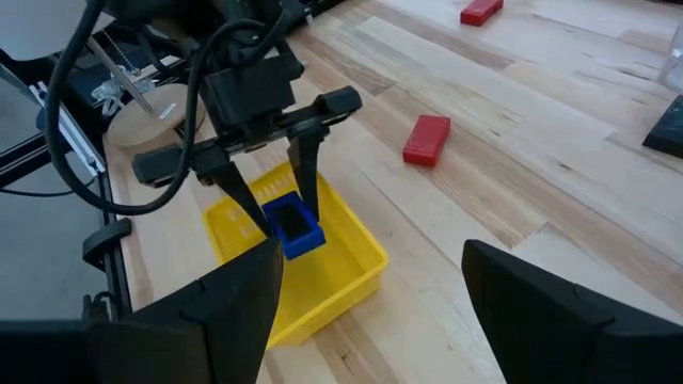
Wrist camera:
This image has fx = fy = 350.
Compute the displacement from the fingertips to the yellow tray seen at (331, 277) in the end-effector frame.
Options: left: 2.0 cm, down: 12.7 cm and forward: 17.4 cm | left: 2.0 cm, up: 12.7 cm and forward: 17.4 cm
left: 2.0 cm, down: 12.7 cm and forward: 17.4 cm
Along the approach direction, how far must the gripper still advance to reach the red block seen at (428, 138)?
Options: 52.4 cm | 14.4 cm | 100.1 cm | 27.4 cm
27.4 cm
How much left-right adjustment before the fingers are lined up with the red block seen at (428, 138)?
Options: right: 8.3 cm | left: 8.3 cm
right: 8.3 cm
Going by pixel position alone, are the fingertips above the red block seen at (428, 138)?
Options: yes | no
no
